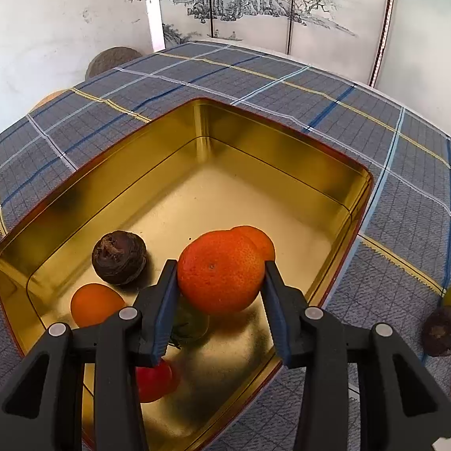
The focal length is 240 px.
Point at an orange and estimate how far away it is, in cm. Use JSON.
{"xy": [220, 267], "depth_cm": 9.7}
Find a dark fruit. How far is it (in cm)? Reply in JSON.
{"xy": [118, 256], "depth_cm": 14.1}
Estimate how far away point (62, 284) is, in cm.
15.2
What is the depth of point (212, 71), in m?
0.384
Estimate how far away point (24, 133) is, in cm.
30.5
